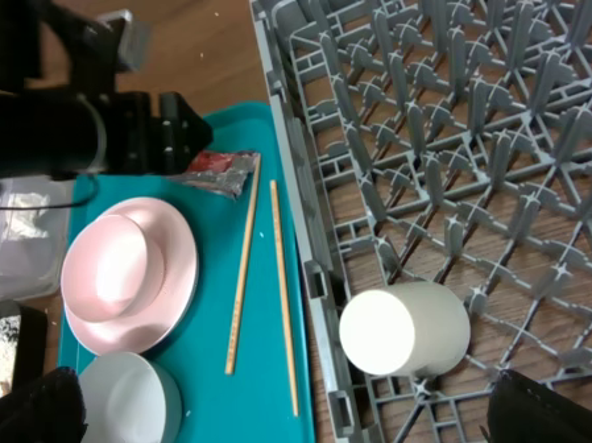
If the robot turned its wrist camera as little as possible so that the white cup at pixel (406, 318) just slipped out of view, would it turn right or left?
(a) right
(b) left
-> b
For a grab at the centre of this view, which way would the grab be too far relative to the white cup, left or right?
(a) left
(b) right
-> a
